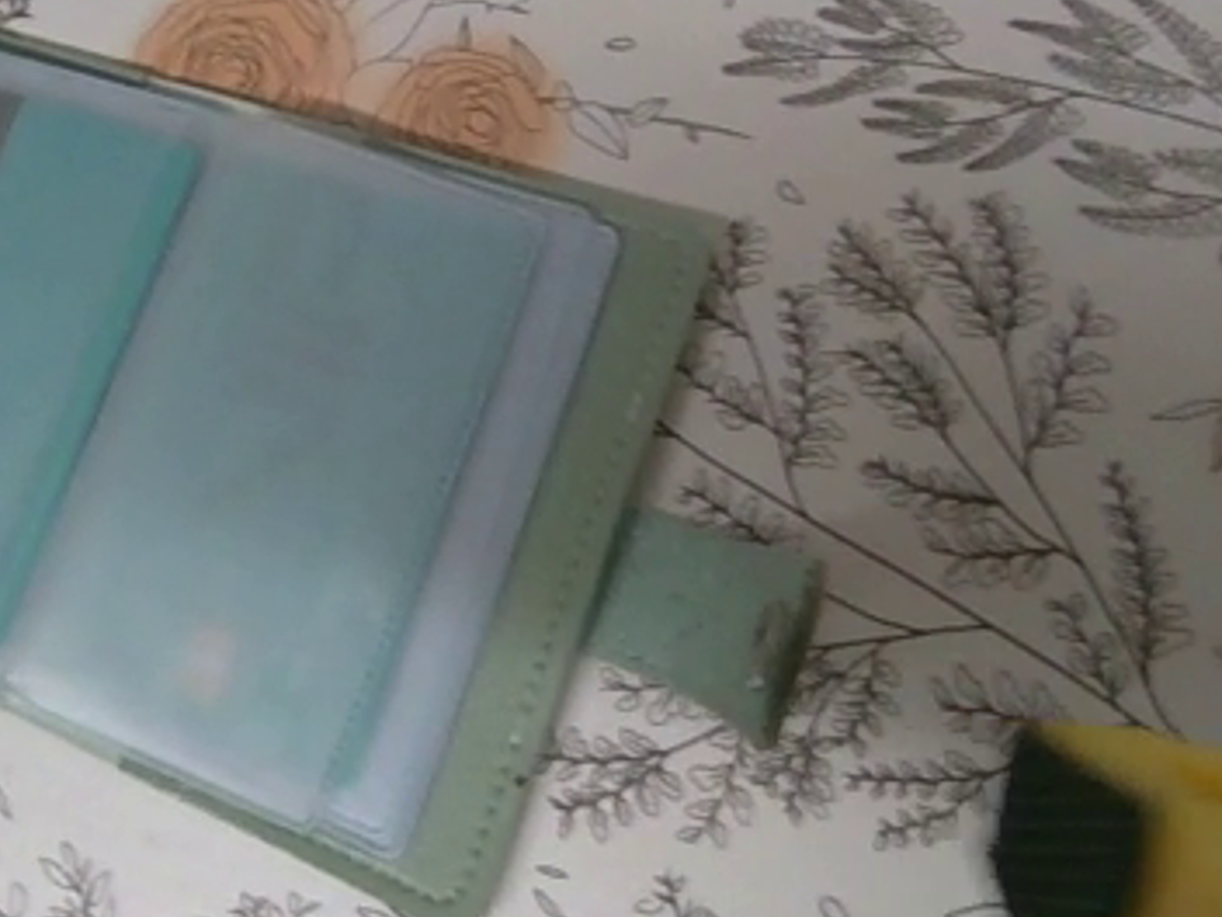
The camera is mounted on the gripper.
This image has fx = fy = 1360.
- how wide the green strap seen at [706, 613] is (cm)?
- 3 cm
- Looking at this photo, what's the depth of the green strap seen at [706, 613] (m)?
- 0.19 m
